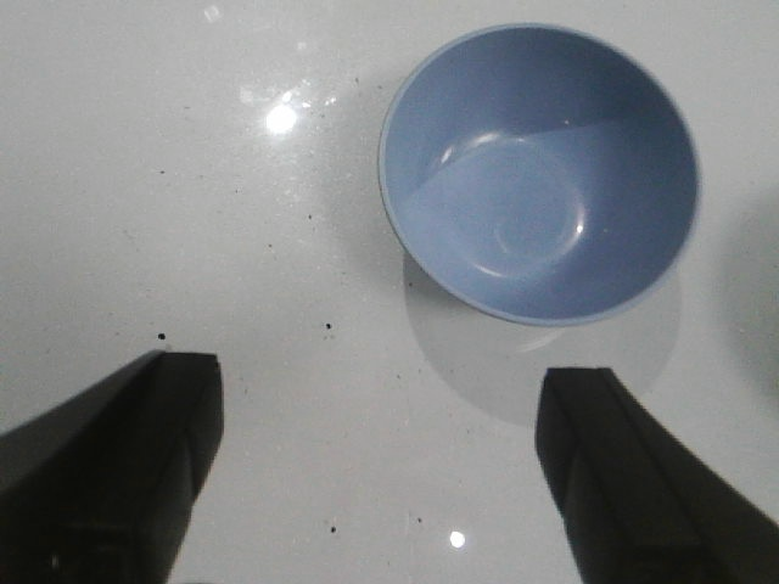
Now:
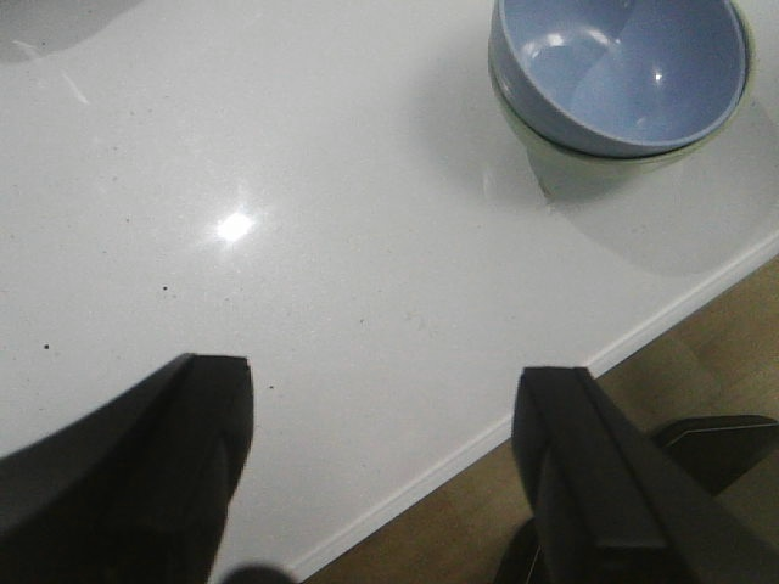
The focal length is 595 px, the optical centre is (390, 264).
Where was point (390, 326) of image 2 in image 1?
hidden
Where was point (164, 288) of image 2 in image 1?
[327, 325]
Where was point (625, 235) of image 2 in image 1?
out of view
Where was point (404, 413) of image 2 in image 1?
out of view
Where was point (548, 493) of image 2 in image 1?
on the gripper
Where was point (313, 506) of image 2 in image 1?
out of view
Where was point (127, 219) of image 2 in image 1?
[310, 215]
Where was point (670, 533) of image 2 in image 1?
on the gripper
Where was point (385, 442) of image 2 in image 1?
out of view
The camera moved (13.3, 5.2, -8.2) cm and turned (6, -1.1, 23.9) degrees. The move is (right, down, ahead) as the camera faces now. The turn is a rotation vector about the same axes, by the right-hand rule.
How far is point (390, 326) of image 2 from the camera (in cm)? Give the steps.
Match in image 1: hidden, so can't triangulate
Depth ≈ 33.8 cm
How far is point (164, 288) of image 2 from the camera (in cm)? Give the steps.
Match in image 1: (327, 325)
Lens distortion: small
Corrected for the turn = (327, 325) rotated by (-6, 1.1, -23.9) degrees = (381, 405)
Disparity in x = 381 - 164 = 217 px
Pixels from centre = 381 - 390 = -9 px
Depth = (focal length * move right - pixels from centre * move ahead) / disparity = (595 * 13.3 - (-9) * (-8.2)) / 217 = (7913.5 - 73.8) / 217 = 7839.7 / 217 = 36.1 cm
